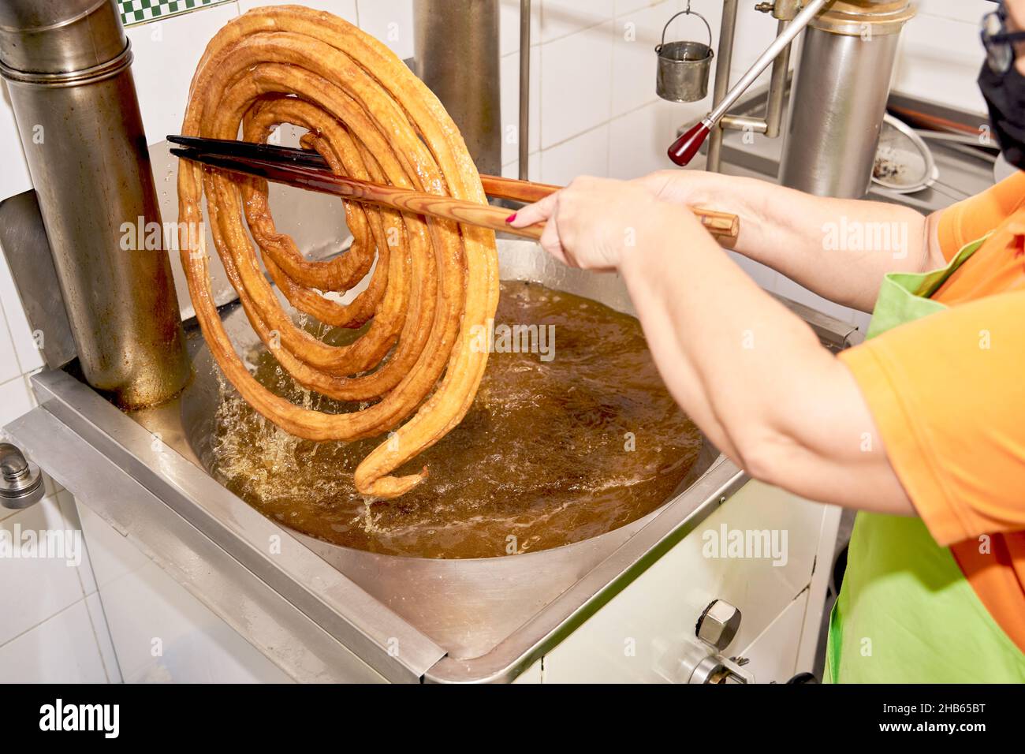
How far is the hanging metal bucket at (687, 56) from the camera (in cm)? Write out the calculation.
Edge pixels: (687, 0), (690, 103)
Physical span ≈ 19.2 cm
Apparent span = √((690 − 687)² + (103 − 0)²) = 103 px
Focal length ≈ 980 px
Depth = focal length × physical span ÷ apparent span = 980 × 19.2 ÷ 103 = 182.7 cm
